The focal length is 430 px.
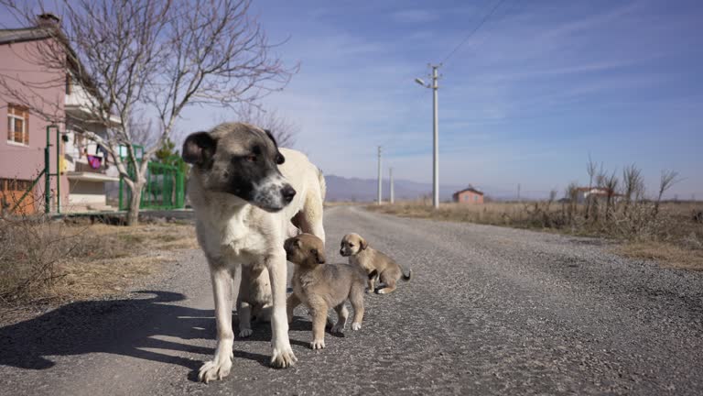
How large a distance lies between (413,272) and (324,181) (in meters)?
2.18

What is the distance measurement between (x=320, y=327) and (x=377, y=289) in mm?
2409

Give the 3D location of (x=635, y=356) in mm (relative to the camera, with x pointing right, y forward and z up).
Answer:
(1964, 2977, -1091)

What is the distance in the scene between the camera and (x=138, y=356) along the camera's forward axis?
3.20m

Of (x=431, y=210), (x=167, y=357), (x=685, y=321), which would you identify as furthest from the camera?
(x=431, y=210)

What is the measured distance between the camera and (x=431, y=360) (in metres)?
2.98

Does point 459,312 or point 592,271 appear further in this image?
point 592,271

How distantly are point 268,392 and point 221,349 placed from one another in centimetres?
58

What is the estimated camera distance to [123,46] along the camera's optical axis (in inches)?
546

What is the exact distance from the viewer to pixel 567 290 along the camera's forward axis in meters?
5.22

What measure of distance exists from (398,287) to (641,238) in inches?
279

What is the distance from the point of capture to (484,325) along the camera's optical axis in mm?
3785

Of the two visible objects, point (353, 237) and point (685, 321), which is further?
point (353, 237)

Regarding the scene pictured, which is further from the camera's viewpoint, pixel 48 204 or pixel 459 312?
pixel 48 204

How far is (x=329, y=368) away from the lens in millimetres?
2926

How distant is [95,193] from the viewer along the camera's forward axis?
97.4 ft

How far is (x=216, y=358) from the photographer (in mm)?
2895

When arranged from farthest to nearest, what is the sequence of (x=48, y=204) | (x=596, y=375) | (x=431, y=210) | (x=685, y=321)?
(x=431, y=210) > (x=48, y=204) > (x=685, y=321) > (x=596, y=375)

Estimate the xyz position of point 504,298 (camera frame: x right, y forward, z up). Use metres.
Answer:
(1.71, 4.81, -1.12)

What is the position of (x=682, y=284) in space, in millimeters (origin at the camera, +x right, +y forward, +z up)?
(4009, 5219, -1048)

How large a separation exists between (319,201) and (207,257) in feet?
6.23

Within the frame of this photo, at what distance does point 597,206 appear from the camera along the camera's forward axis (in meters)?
12.9

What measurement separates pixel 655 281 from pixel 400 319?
3620 millimetres
